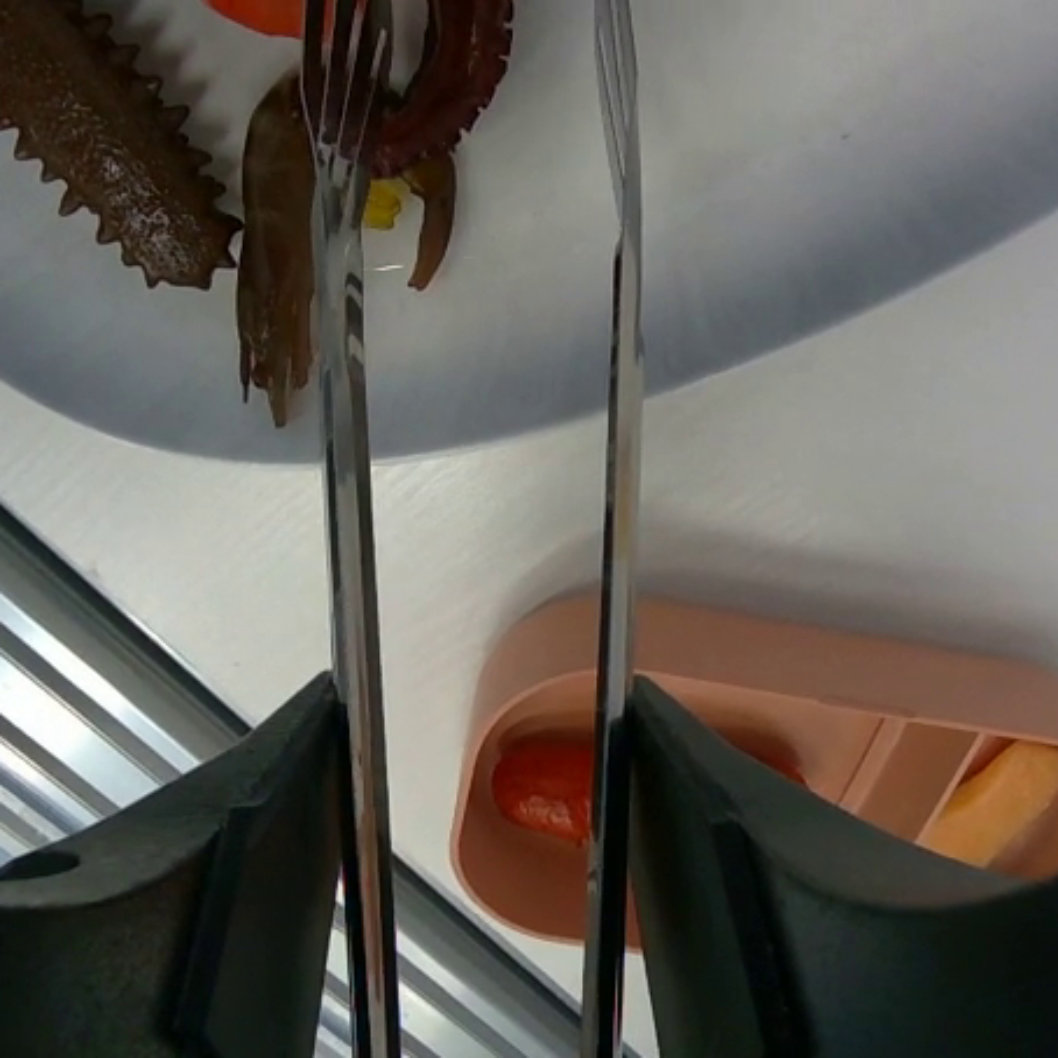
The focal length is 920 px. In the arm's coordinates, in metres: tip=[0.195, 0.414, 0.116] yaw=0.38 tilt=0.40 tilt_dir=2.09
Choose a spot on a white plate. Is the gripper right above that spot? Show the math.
White plate: pixel (842, 145)
Going straight down, the gripper lands at: (508, 463)
Gap right in the image ≈ 0.072 m
Gap up in the image ≈ 0.077 m
Image right, in the arm's axes = (cos(yaw), sin(yaw)) = (cos(0.38), sin(0.38)) = (0.929, 0.371)
Image up, in the arm's axes = (-sin(yaw), cos(yaw)) = (-0.371, 0.929)
Move = gap right · image right + gap up · image up = 0.072 · (0.929, 0.371) + 0.077 · (-0.371, 0.929) = (0.038, 0.098) m
New position = tip + move = (0.195, 0.414) + (0.038, 0.098) = (0.233, 0.512) m
Distance to move = √(0.038² + 0.098²) = 0.105 m
Lined up (within 0.02 m)? 0.105 ≥ 0.02, so no
